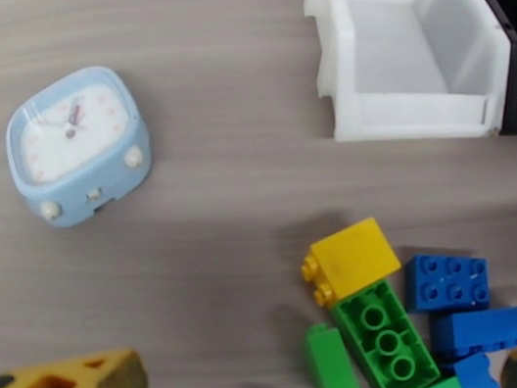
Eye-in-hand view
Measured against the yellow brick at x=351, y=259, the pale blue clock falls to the left in the image.
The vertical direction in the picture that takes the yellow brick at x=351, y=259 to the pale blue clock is up.
